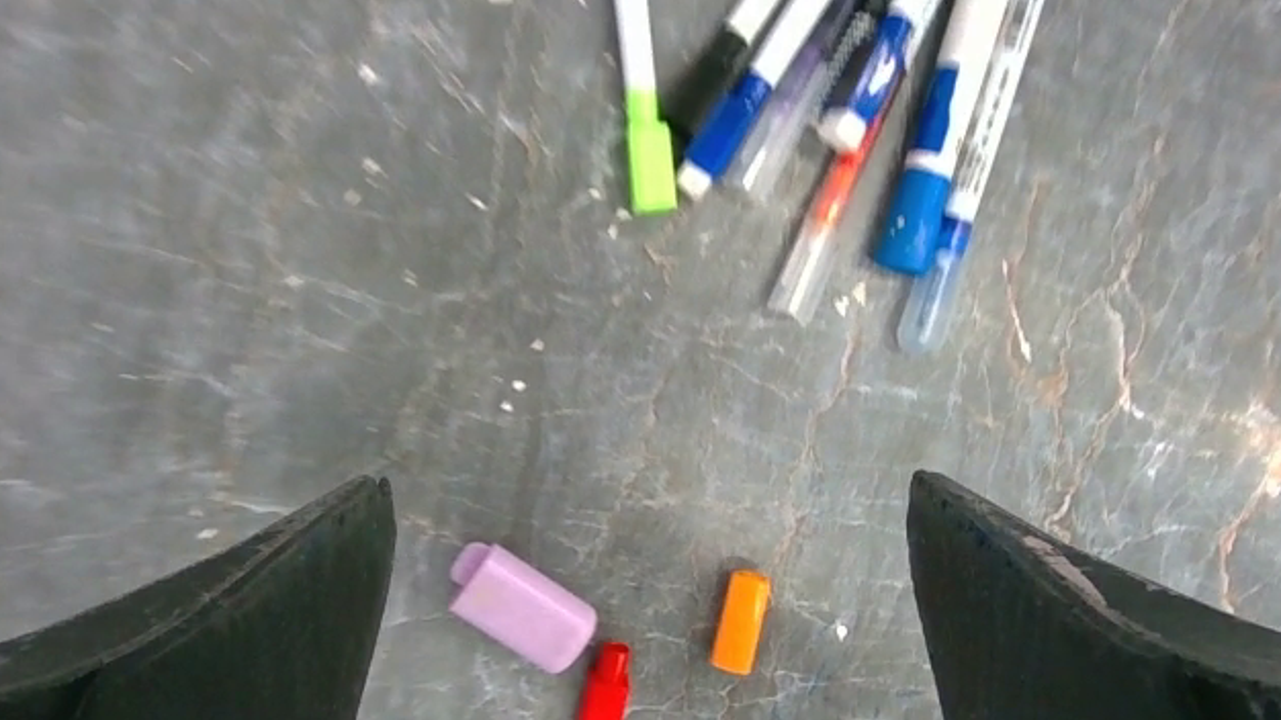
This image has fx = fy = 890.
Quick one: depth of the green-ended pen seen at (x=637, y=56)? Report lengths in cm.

About 25.6 cm

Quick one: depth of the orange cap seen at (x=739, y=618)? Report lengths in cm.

About 27.5 cm

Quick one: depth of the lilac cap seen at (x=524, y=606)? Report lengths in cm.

About 25.8 cm

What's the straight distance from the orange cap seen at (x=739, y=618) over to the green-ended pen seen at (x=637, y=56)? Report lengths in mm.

About 172 mm

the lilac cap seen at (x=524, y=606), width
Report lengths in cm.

About 2.4 cm

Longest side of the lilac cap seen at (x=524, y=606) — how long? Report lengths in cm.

About 4.8 cm

